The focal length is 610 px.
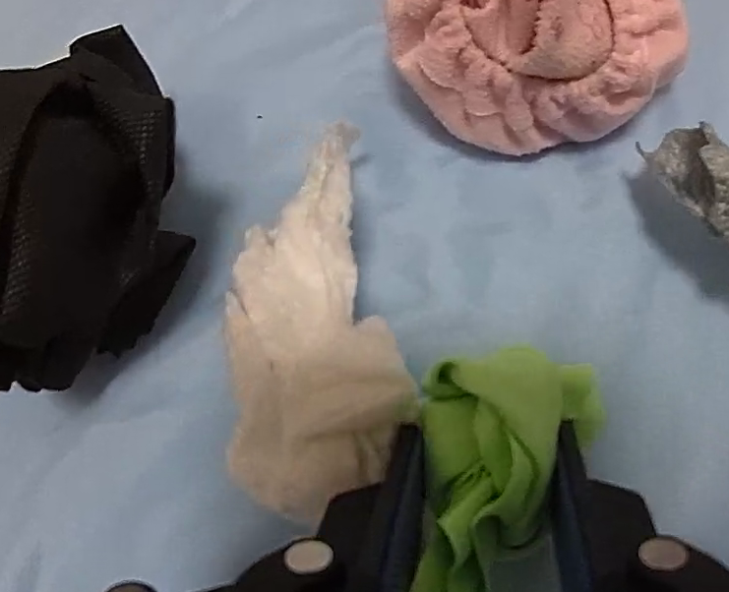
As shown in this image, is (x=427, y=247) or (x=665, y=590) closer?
(x=665, y=590)

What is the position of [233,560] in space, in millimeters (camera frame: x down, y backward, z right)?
(60, -128, -32)

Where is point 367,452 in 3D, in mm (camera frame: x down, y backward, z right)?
(29, -110, 0)

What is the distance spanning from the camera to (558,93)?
5.70 inches

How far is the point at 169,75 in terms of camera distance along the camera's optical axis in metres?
0.222

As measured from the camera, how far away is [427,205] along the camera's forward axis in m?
0.170

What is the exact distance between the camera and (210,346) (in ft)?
0.513

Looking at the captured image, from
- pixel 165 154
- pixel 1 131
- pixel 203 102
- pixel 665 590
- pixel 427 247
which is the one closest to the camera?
pixel 665 590

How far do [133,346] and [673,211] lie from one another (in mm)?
158

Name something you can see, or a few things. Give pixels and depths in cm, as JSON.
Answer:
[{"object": "pink towel", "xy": [533, 48], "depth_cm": 13.5}, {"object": "green rag", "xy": [494, 442], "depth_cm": 10.6}, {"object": "black cloth", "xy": [12, 235], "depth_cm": 10.6}, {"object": "white tissue", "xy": [302, 333], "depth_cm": 12.3}]

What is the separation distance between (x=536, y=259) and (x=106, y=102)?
0.116 m

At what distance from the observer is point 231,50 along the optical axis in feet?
0.735

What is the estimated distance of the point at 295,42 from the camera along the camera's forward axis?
0.720ft

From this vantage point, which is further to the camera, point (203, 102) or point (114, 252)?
point (203, 102)

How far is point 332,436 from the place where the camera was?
0.108 m

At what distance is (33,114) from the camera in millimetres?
110

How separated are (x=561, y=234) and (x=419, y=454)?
0.082 m

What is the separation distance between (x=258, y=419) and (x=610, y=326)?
0.089 meters
